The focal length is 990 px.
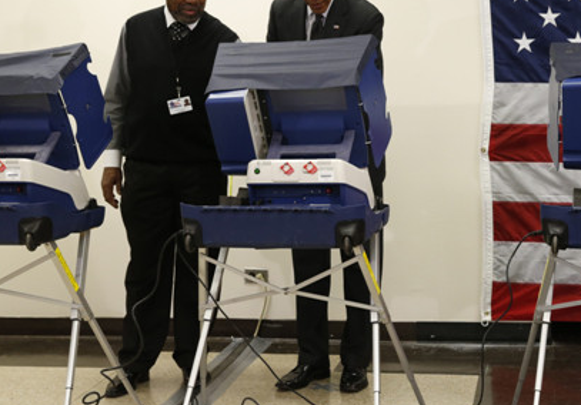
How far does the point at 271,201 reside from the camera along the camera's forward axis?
3061 millimetres

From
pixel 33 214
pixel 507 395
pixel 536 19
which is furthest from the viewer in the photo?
pixel 536 19

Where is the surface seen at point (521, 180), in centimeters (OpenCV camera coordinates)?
(106, -10, 453)

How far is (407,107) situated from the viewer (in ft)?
15.2

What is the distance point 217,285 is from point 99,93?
34.8 inches

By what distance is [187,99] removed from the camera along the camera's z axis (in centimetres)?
385

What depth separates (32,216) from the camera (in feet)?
10.2

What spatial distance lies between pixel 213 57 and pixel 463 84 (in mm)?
1307

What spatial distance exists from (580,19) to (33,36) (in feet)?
8.60

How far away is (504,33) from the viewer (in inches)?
177

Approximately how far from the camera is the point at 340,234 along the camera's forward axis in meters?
2.88

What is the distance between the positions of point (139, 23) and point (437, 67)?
1.44 metres

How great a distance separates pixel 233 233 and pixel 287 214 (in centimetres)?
18

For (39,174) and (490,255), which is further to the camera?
(490,255)

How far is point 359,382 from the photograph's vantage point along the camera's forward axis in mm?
3856

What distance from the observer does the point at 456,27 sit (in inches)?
180

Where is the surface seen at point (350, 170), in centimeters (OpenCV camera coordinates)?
(18, -10, 300)

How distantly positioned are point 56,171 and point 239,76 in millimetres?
710

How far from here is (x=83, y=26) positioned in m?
4.90

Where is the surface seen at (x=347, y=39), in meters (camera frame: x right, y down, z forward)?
(0.18, -0.52, 3.14)

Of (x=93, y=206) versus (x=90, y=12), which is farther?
(x=90, y=12)

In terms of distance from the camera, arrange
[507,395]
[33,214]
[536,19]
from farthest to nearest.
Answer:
1. [536,19]
2. [507,395]
3. [33,214]
